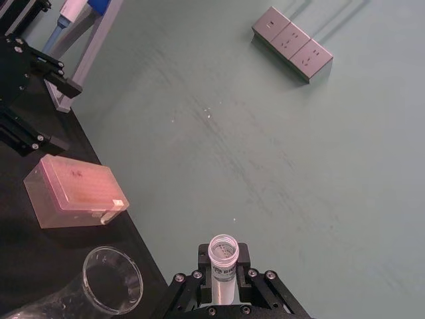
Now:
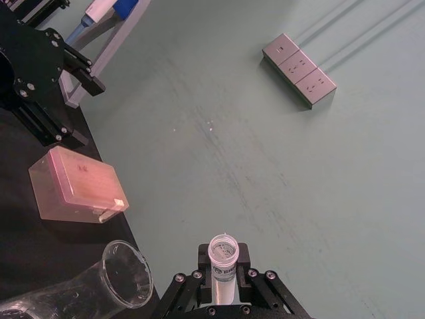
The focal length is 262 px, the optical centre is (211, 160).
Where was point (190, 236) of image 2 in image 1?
[201, 226]
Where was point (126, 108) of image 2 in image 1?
[122, 105]
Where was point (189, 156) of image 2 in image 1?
[190, 146]
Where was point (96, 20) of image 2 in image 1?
[72, 20]
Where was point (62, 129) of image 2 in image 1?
[38, 137]
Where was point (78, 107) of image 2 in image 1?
[70, 111]
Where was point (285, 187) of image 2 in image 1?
[290, 166]
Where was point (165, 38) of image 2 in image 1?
[152, 28]
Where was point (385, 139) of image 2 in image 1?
[389, 105]
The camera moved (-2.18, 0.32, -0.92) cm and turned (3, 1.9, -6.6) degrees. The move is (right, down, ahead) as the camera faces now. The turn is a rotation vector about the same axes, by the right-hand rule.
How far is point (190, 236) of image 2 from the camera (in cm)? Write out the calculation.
Match in image 1: (201, 226)
Lens distortion: small
Without the rotation = (201, 226) rotated by (-3, -1.9, 6.6) degrees = (184, 239)
Parallax in x = 184 - 190 = -6 px, too small to triangulate
Depth by eye ≈ 81.1 cm
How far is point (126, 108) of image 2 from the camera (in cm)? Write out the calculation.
Match in image 1: (122, 105)
Lens distortion: small
Without the rotation = (122, 105) rotated by (-3, -1.9, 6.6) degrees = (119, 108)
Parallax in x = 119 - 126 = -7 px, too small to triangulate
Depth by eye ≈ 100.7 cm
